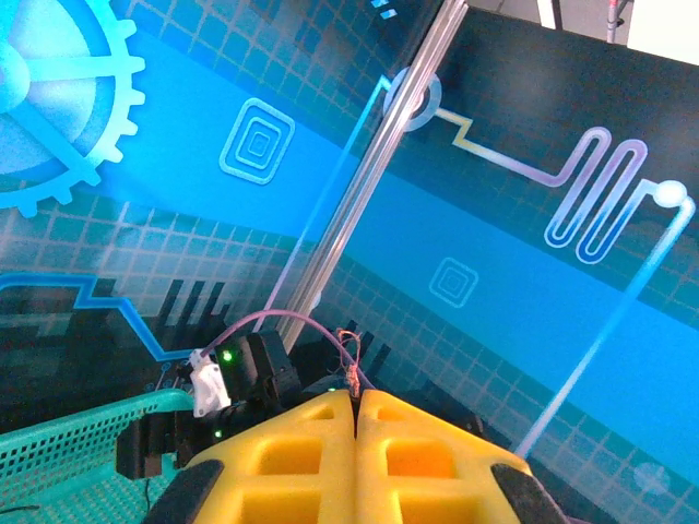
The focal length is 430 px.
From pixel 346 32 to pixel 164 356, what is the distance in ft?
1.98

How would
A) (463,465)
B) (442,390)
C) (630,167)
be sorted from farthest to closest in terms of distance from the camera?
(442,390), (630,167), (463,465)

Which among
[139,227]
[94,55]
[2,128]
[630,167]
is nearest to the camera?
[2,128]

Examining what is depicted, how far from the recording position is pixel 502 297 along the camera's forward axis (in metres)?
0.73

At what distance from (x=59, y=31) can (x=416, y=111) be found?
596mm

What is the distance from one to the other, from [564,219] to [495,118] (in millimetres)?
216

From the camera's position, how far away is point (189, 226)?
0.62 m

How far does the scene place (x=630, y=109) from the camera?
647mm

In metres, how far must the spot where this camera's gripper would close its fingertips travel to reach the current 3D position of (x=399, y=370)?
0.75

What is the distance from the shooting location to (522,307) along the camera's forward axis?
713mm

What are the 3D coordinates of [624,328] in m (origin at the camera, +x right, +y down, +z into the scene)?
(0.416, 0.101, 0.638)

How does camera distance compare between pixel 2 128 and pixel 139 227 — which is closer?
pixel 2 128

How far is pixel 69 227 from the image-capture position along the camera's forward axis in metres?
0.49

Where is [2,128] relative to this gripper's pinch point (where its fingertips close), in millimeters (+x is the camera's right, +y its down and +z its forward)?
(-328, -160, 304)

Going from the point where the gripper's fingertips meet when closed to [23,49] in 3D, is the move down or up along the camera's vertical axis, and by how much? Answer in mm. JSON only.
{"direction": "up", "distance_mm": 225}

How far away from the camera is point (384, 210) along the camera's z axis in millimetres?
849

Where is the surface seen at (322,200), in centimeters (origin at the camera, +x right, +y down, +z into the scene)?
(-5.1, -11.8, 82.2)

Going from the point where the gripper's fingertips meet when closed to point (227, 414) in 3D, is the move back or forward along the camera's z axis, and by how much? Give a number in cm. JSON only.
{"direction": "forward", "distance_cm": 36.1}

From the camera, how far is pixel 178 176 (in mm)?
564

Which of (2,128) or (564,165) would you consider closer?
(2,128)

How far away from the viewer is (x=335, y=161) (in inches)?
31.25

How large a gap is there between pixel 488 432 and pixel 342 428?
2.450 feet

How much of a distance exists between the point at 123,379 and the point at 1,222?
1.068 feet

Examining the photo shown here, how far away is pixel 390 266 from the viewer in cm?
83.8

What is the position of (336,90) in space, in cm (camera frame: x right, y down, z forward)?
(-2.1, -28.4, 70.3)

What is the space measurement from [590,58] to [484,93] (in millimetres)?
170
